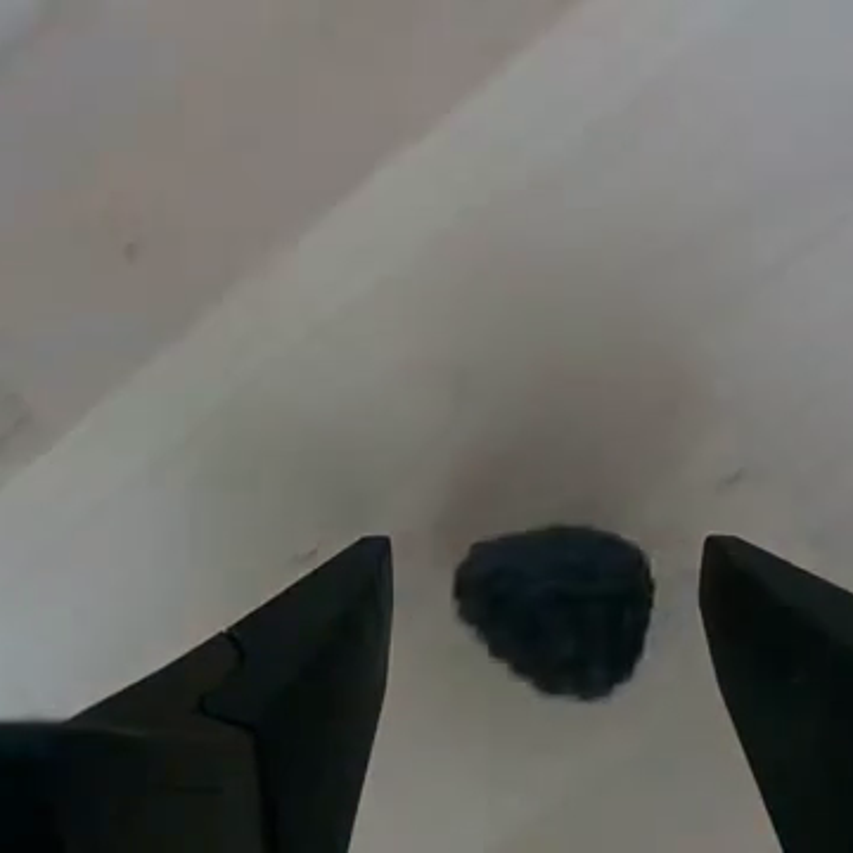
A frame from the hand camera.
[request] I'd like to know the width of the bumpy berry. No need to be exact. Reply in plain English.
[reply] The breadth of the bumpy berry is about 3 centimeters.
[request] Depth reading at the bumpy berry? No need to be exact. Reply in plain English.
[reply] Measured from the camera, the bumpy berry is 11 centimeters away.
